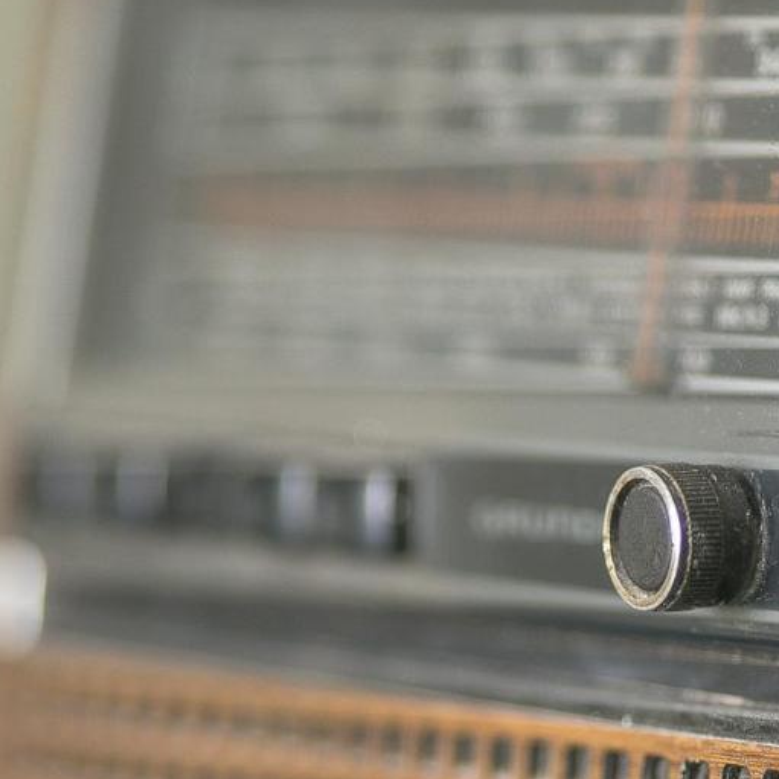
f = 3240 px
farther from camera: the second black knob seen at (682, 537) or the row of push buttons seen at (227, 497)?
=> The row of push buttons.
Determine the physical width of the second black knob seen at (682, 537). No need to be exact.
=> 21 mm.
